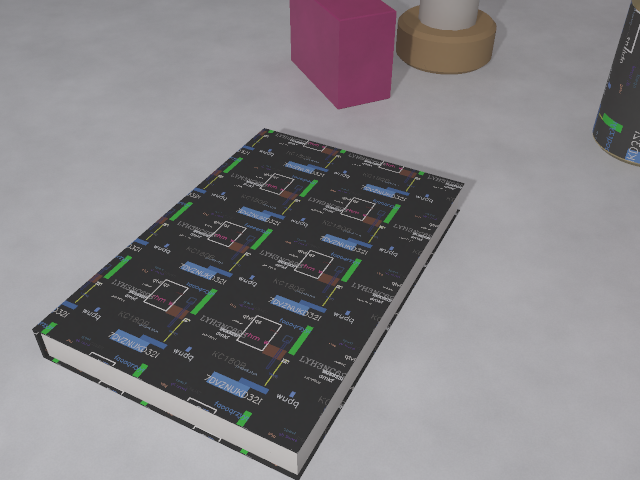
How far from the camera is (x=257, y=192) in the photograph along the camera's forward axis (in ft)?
1.379

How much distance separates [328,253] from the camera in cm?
37.5

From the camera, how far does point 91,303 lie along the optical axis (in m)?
0.344

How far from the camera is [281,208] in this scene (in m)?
0.407

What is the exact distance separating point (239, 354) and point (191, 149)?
22.8 centimetres

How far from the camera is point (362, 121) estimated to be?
0.534 metres

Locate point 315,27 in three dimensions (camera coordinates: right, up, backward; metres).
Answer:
(-0.004, 0.174, -0.545)

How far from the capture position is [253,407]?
0.295m

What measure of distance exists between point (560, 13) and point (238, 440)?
23.79 inches

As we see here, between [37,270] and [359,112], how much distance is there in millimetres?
278

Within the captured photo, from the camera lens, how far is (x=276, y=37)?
662mm

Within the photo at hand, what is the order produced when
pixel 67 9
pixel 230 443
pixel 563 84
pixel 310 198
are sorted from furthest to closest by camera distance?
pixel 67 9, pixel 563 84, pixel 310 198, pixel 230 443

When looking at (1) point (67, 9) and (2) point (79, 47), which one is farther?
(1) point (67, 9)

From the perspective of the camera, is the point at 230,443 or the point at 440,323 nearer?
the point at 230,443

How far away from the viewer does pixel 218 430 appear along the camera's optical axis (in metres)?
0.304

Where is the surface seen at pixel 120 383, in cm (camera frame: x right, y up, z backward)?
(-9.7, -7.0, -32.5)

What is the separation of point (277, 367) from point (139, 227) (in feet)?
0.544
